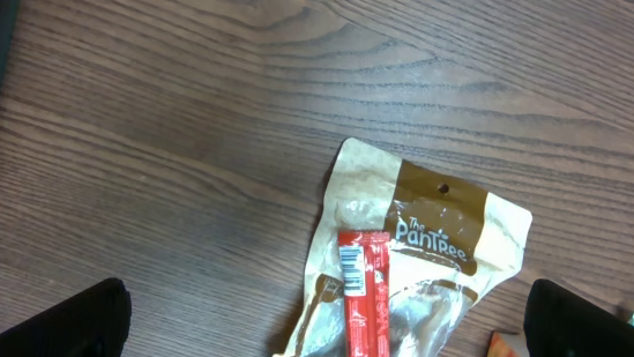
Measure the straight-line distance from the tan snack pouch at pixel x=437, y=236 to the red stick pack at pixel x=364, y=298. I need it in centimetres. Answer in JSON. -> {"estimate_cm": 6.4}
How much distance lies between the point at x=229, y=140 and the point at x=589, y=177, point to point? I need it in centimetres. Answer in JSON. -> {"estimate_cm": 26.6}
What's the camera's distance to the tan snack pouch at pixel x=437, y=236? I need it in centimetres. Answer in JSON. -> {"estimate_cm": 25.2}
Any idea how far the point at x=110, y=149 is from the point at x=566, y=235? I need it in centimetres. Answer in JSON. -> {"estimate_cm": 33.9}
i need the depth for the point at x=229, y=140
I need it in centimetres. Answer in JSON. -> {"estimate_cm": 25.9}
